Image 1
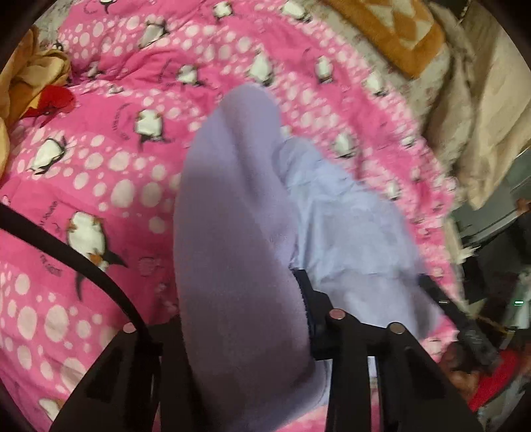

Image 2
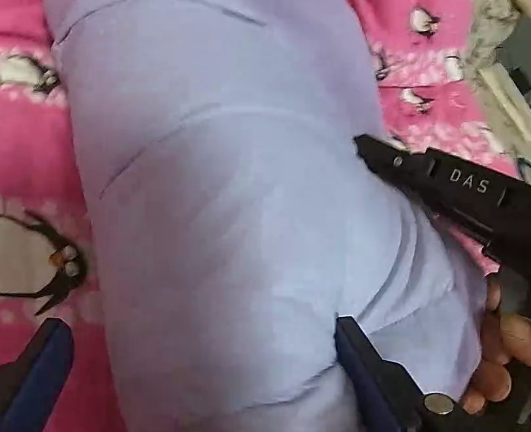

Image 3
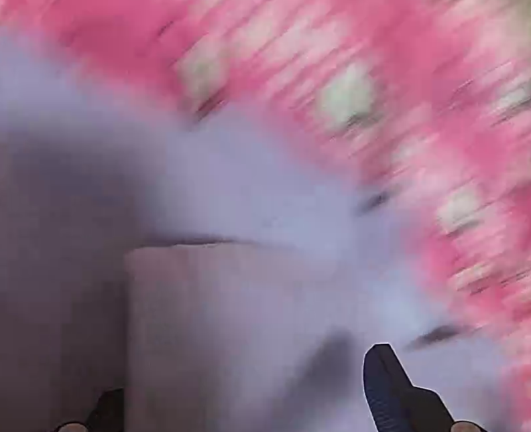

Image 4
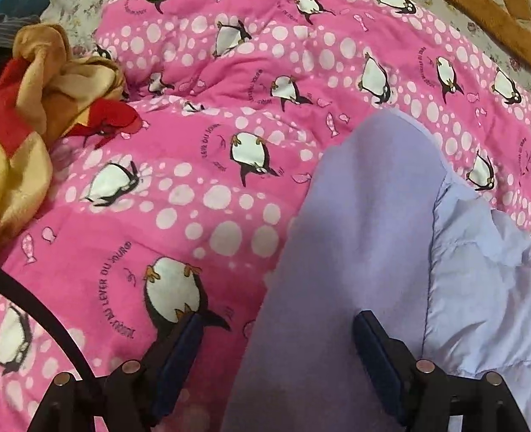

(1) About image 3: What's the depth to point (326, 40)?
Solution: 24.9 cm
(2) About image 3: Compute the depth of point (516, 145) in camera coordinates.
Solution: 36.7 cm
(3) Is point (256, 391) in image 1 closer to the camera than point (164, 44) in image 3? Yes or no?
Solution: Yes
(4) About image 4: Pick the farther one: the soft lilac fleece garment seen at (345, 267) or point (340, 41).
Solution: Point (340, 41)
